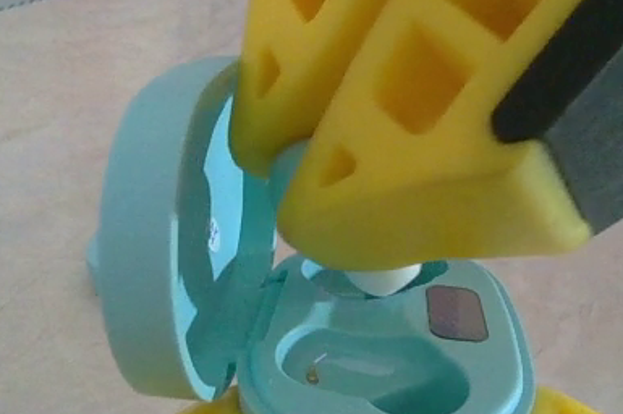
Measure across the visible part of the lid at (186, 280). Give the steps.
Actual size ≈ 3.9 cm
Opposite edges: (186, 65), (186, 397)
Size in the image = 397 − 65 = 332 px
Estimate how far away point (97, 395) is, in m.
0.32
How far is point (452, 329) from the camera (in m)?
0.09
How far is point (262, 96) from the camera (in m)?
0.08
